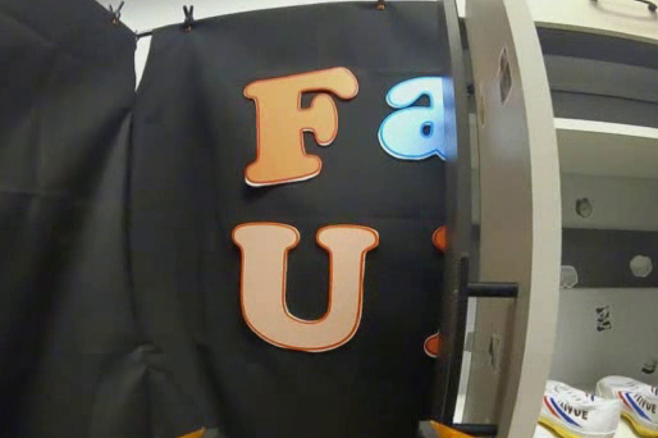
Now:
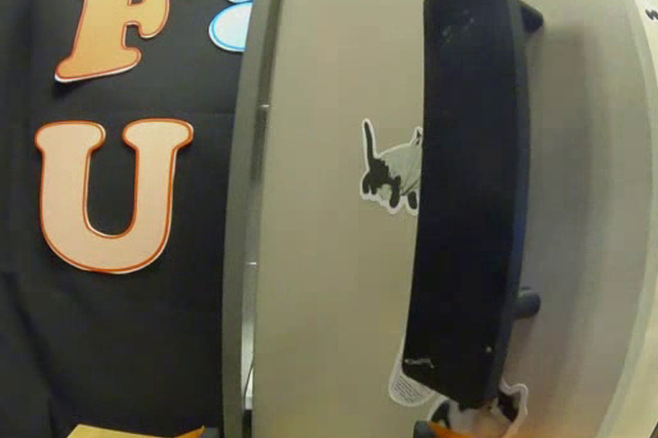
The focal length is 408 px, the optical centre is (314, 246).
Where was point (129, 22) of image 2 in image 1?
[304, 128]
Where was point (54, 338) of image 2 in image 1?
[245, 401]
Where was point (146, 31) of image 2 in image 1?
[322, 138]
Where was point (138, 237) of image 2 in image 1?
[333, 323]
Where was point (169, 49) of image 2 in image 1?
[346, 156]
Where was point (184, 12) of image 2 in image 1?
[352, 117]
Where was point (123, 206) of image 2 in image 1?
[319, 298]
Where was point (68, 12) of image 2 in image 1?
[241, 112]
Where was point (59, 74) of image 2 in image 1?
[249, 178]
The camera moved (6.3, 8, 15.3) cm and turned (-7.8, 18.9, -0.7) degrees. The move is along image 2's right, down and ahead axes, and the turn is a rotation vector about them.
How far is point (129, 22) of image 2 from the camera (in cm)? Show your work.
Match in image 1: (304, 128)
Lens distortion: too large to triangulate
Estimated depth: about 61.1 cm
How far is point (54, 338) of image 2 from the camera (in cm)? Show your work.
Match in image 1: (245, 401)
Lens distortion: too large to triangulate
Estimated depth: about 66.1 cm
